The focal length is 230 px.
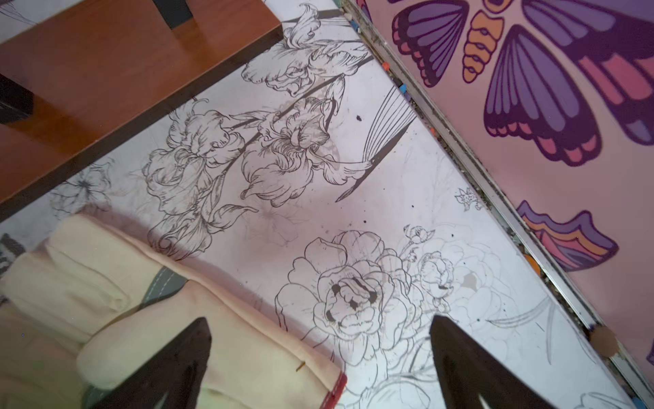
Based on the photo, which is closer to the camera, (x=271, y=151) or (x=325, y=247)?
(x=325, y=247)

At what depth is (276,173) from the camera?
8.07 inches

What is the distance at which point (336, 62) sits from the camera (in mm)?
233

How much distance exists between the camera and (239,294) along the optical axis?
7.11 inches

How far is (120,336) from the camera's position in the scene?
0.500 ft

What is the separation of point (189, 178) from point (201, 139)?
3.6 centimetres

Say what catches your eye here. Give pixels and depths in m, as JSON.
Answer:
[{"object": "cream cloth", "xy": [106, 284], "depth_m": 0.166}, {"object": "stand", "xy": [106, 71], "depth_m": 0.216}]

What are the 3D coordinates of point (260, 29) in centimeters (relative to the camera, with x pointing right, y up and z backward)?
(-6.0, 15.7, -22.6)

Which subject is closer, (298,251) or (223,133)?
(298,251)

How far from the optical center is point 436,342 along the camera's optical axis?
9.8 centimetres

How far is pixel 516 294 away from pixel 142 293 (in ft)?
0.927

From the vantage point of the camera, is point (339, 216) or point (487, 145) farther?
point (487, 145)

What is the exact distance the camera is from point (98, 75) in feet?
0.704

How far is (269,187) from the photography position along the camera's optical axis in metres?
0.202

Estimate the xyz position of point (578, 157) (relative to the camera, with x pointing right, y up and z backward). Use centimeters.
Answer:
(18.9, 2.9, -16.8)

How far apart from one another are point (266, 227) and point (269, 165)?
5.2 cm

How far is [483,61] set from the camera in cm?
19.5

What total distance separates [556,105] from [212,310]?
28.1 centimetres
